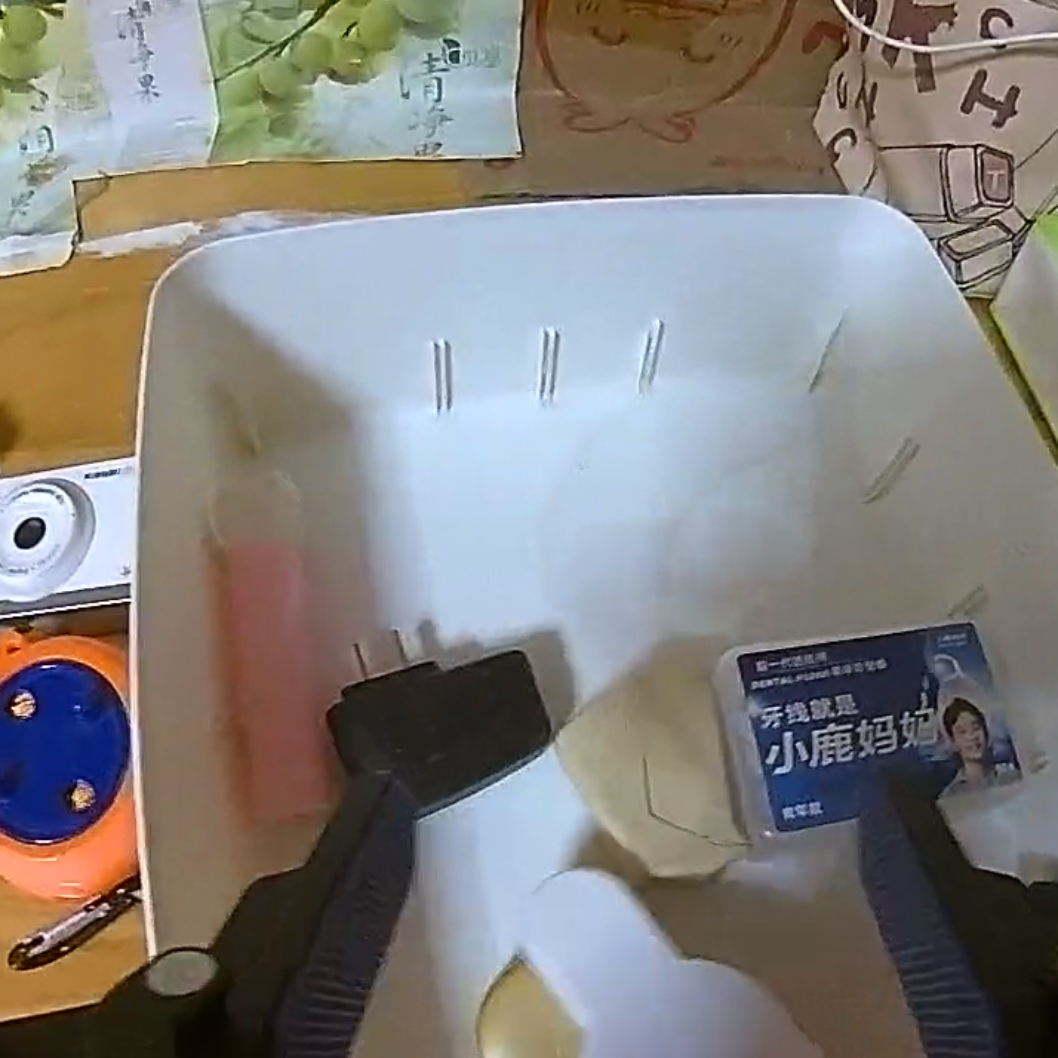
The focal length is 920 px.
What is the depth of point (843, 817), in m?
0.237
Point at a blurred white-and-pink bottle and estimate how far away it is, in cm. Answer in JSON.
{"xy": [701, 1051], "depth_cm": 19.7}
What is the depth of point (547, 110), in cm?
42.6
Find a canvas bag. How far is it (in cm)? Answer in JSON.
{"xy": [1057, 117], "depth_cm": 31.3}
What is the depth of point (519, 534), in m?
0.305
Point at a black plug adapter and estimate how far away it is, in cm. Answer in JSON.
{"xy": [442, 725], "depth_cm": 24.5}
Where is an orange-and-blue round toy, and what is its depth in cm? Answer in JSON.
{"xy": [49, 769], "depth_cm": 21.0}
